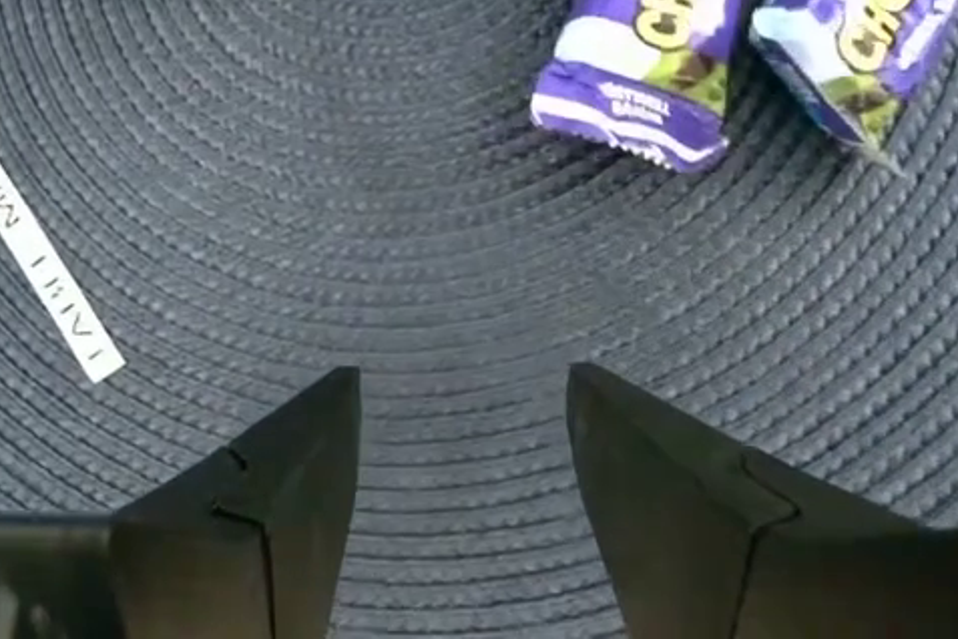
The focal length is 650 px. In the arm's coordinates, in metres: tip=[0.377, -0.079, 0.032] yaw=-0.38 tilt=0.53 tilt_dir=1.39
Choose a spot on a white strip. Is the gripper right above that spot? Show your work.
White strip: at (19, 248)
Where the gripper would land: (473, 398)
Error right in the image ≈ -0.111 m
Error up in the image ≈ 0.038 m
Image right, in the arm's axes = (cos(yaw), sin(yaw)) = (cos(-0.38), sin(-0.38)) = (0.929, -0.371)
Image up, in the arm's axes = (-sin(yaw), cos(yaw)) = (0.371, 0.929)
Move = error right · image right + error up · image up = -0.111 · (0.929, -0.371) + 0.038 · (0.371, 0.929) = (-0.089, 0.076) m
Target = tip + move = (0.377, -0.079) + (-0.089, 0.076) = (0.288, -0.003) m
Length of the move = √((-0.089)² + 0.076²) = 0.117 m
Lined up (within 0.02 m)? 0.117 ≥ 0.02, so no
